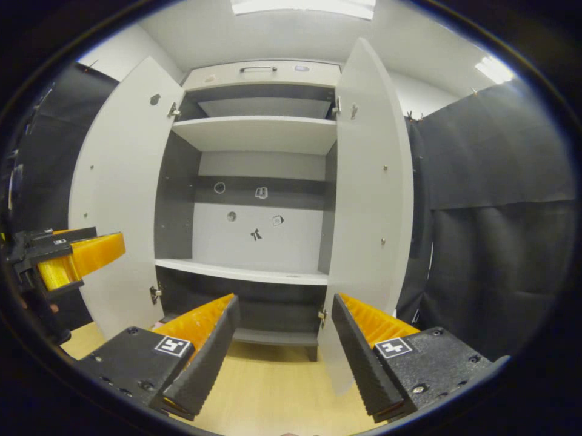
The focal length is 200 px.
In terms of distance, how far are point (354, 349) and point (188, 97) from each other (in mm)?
672

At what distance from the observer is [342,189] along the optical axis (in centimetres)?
35.4

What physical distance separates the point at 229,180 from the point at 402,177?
1.915 ft

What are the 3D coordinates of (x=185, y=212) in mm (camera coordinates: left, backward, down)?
(341, -568, -21)

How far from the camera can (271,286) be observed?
1.993 ft

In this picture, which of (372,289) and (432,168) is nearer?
(372,289)

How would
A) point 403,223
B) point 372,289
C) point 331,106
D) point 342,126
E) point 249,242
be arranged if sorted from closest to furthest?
point 403,223
point 372,289
point 342,126
point 331,106
point 249,242

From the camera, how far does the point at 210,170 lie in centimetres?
63.0

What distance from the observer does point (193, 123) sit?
1.250 ft

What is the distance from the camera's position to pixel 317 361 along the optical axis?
419 millimetres

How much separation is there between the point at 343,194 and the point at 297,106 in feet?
1.262

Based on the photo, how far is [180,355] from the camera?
0.172 ft

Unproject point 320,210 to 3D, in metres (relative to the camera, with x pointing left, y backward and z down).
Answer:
(-0.097, -0.632, -0.028)

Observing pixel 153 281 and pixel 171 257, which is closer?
pixel 153 281

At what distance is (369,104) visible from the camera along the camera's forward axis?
209 mm

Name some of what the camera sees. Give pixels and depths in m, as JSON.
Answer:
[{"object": "white double-door shoe cabinet", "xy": [259, 133], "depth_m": 0.468}]

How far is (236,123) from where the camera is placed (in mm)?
399

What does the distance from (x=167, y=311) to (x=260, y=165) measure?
60.4cm
